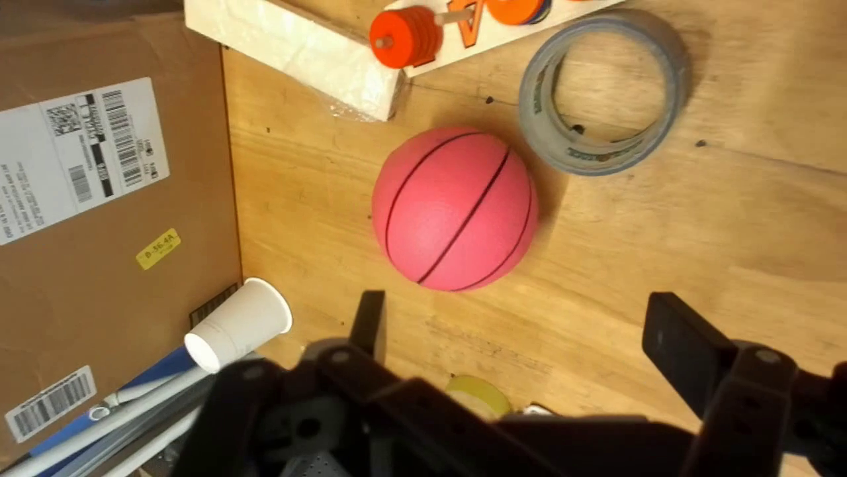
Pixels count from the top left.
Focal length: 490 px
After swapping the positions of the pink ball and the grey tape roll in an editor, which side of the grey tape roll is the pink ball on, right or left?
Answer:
right
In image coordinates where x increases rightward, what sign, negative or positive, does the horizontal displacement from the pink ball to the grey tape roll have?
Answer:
positive
